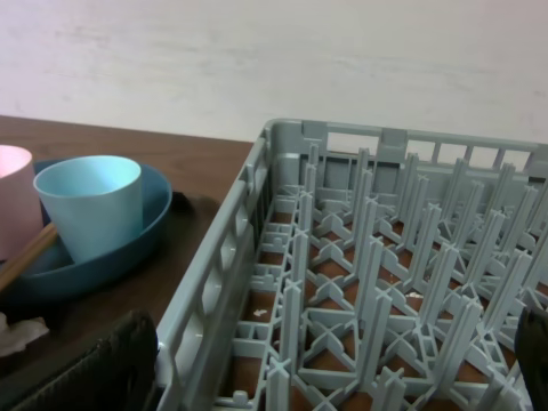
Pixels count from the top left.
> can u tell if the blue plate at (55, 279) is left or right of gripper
left
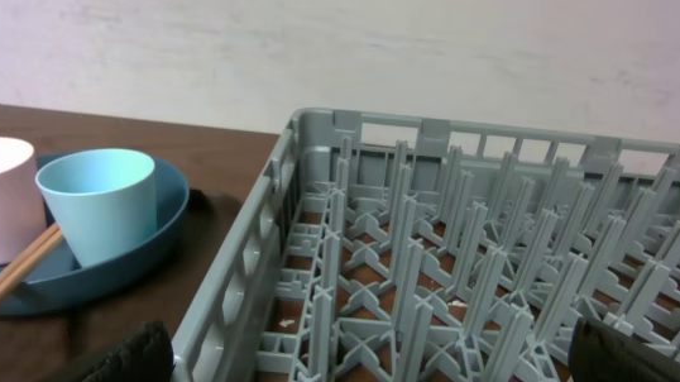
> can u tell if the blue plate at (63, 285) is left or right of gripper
left
